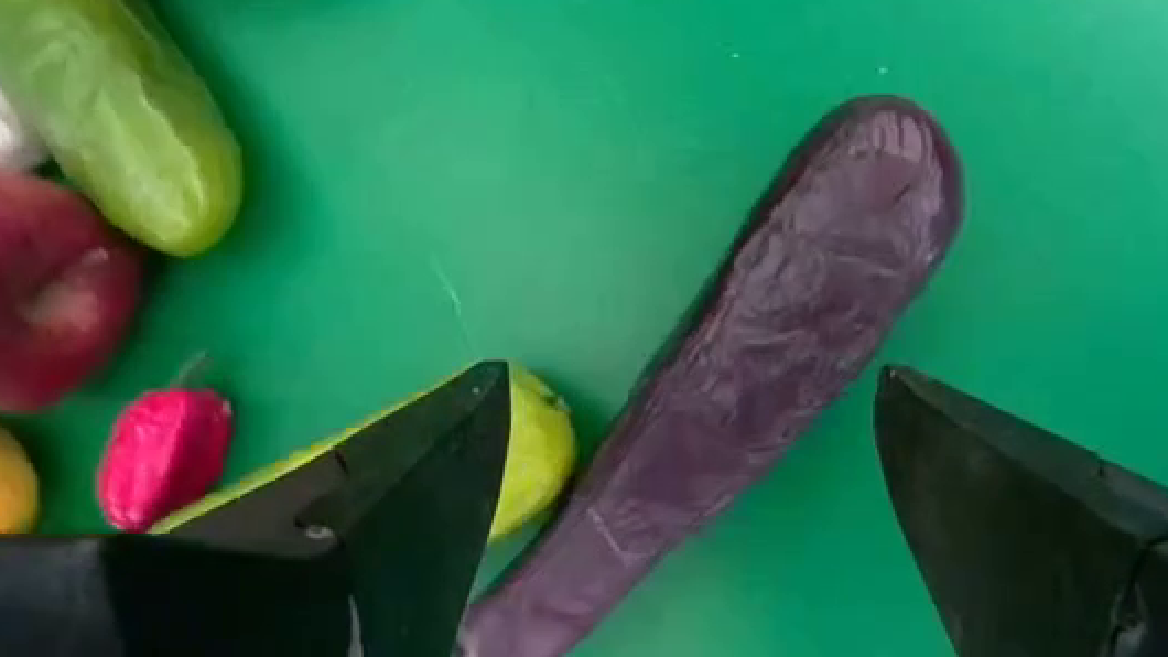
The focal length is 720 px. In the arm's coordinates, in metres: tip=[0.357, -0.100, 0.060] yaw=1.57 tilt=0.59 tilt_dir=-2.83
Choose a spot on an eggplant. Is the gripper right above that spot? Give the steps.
Eggplant: pixel (772, 360)
Going straight down, the gripper lands at: (724, 396)
Offset right in the picture: about 0.011 m
Offset up in the picture: about 0.007 m
Picture right, in the arm's axes = (cos(yaw), sin(yaw)) = (cos(1.57), sin(1.57)) = (0.001, 1.000)
Picture up, in the arm's axes = (-sin(yaw), cos(yaw)) = (-1.000, 0.001)
Move = offset right * picture right + offset up * picture up = 0.011 * (0.001, 1.000) + 0.007 * (-1.000, 0.001) = (-0.007, 0.011) m
Goal = tip + move = (0.357, -0.100) + (-0.007, 0.011) = (0.350, -0.089) m
Distance to move = sqrt((-0.007)^2 + 0.011^2) = 0.013 m
Lined up (within 0.02 m)? 0.013 < 0.02, so yes
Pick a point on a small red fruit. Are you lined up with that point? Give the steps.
Small red fruit: pixel (161, 455)
Going straight down, the gripper lands at: (724, 396)
Offset right in the picture: about -0.144 m
Offset up in the picture: about -0.013 m
Picture right, in the arm's axes = (cos(yaw), sin(yaw)) = (cos(1.57), sin(1.57)) = (0.001, 1.000)
Picture up, in the arm's axes = (-sin(yaw), cos(yaw)) = (-1.000, 0.001)
Move = offset right * picture right + offset up * picture up = -0.144 * (0.001, 1.000) + (-0.013) * (-1.000, 0.001) = (0.013, -0.144) m
Goal = tip + move = (0.357, -0.100) + (0.013, -0.144) = (0.370, -0.244) m
Distance to move = sqrt(0.013^2 + (-0.144)^2) = 0.145 m
Lined up (within 0.02 m)? 0.145 >= 0.02, so no
